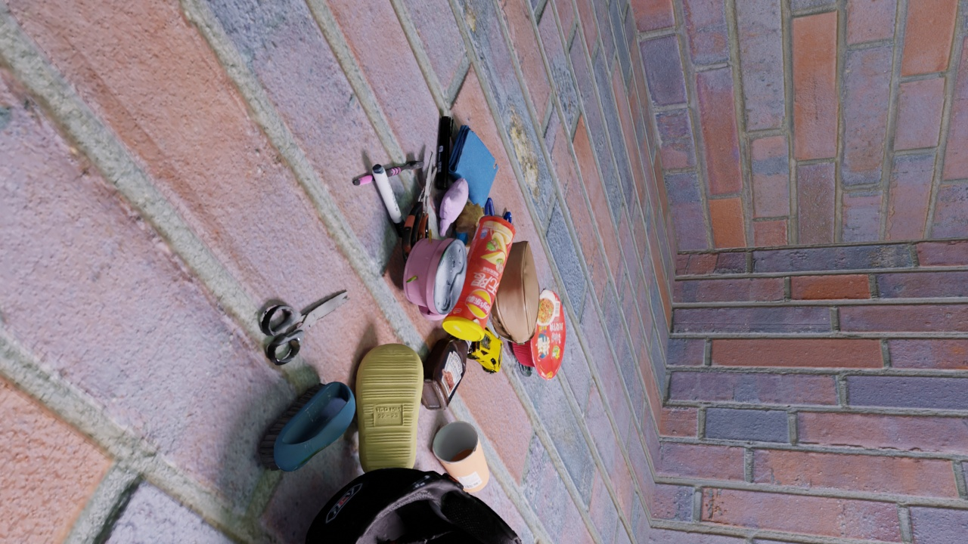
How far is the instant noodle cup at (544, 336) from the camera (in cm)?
148.9
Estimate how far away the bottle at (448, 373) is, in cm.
117.0
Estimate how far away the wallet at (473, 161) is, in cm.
128.3
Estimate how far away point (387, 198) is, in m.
1.014
